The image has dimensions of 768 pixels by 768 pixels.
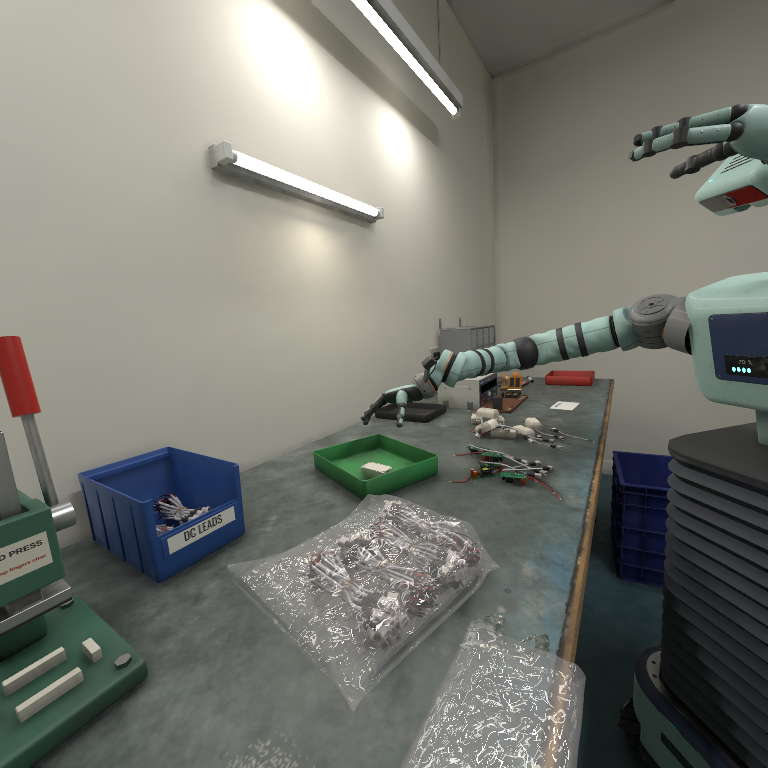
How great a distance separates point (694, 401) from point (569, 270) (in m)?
1.086

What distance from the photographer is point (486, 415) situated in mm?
1162

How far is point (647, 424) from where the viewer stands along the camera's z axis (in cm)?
230.9

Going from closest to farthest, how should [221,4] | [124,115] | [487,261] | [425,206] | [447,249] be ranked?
[124,115] → [221,4] → [425,206] → [447,249] → [487,261]

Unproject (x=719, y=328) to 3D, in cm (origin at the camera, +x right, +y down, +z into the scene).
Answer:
(62.9, -10.4, 68.0)

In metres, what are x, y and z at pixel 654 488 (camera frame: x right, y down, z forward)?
(1.029, 0.397, 1.379)

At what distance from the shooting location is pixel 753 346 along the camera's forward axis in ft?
2.093

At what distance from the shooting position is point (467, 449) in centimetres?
95.7

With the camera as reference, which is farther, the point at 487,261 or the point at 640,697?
the point at 487,261

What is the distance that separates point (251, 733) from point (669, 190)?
2.841m

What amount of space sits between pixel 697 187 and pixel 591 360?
3.525 feet

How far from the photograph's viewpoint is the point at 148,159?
725 mm

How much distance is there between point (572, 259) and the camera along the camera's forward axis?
2.382 metres

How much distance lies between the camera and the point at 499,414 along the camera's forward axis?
50.54 inches

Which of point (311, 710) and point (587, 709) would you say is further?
point (587, 709)

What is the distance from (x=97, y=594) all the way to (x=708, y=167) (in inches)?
117.51

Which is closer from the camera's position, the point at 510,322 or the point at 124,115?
the point at 124,115

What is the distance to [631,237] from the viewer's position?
86.41 inches

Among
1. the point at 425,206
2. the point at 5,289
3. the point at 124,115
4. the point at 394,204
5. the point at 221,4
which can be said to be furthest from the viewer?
the point at 425,206

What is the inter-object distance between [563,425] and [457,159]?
1.657 metres

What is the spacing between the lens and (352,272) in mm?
1276

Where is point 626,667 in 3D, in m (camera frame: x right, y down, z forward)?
(0.754, 0.881, 1.127)

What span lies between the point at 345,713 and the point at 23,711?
274 millimetres
